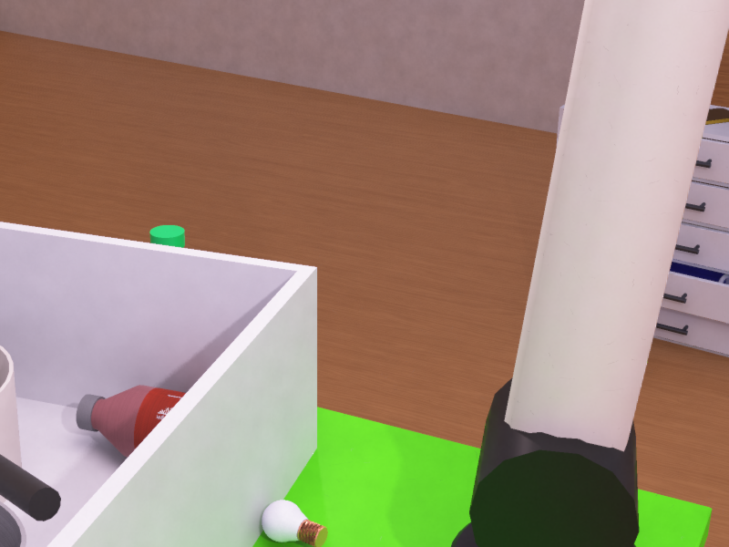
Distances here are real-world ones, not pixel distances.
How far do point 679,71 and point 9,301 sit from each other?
0.644 metres

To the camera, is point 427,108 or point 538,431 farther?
point 427,108

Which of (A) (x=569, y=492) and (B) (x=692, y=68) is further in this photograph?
(A) (x=569, y=492)

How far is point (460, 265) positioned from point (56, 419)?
2.050 metres

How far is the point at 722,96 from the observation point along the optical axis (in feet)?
10.527

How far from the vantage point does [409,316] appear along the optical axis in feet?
9.101

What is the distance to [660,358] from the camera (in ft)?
8.550

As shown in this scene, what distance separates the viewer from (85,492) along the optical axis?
0.965 meters

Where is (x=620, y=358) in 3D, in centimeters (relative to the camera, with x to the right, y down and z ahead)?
(15.6, 5.2, 73.5)

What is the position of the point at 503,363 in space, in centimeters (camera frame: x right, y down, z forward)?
(29.7, 19.2, 257.6)

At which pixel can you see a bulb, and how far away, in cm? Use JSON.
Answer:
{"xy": [292, 524], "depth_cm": 89.8}

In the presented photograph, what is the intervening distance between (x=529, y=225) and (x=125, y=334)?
236.7cm

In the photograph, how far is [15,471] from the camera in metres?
0.781

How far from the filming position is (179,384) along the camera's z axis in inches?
40.91

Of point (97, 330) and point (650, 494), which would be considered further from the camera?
point (97, 330)

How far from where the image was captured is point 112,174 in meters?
3.627

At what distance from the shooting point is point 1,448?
934 mm

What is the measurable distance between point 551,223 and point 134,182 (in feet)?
9.707
